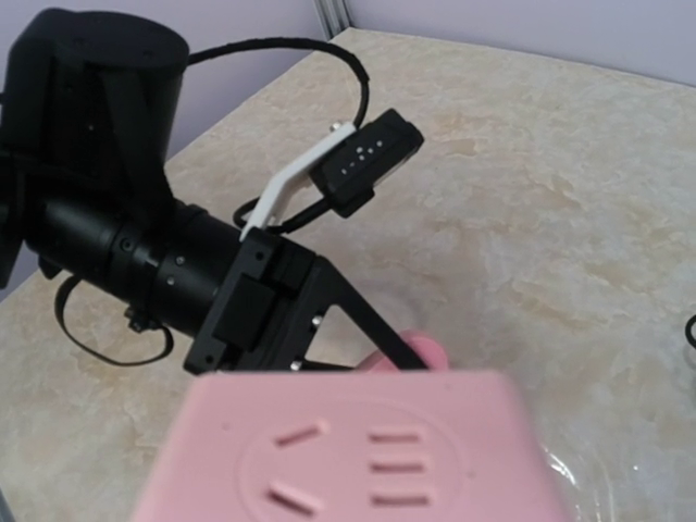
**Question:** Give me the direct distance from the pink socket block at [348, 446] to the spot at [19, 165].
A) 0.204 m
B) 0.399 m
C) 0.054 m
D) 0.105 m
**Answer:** A

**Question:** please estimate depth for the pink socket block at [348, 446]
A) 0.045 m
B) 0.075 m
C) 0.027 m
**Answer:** B

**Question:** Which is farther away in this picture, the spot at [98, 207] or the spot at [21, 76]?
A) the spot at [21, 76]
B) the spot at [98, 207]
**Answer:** B

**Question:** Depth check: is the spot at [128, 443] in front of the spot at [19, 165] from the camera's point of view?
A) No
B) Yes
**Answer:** A

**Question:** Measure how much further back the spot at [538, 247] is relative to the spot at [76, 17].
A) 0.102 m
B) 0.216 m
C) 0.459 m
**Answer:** B

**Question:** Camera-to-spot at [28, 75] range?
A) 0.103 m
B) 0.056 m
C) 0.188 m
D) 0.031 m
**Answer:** C

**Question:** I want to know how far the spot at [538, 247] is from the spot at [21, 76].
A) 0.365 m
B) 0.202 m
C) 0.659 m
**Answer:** A

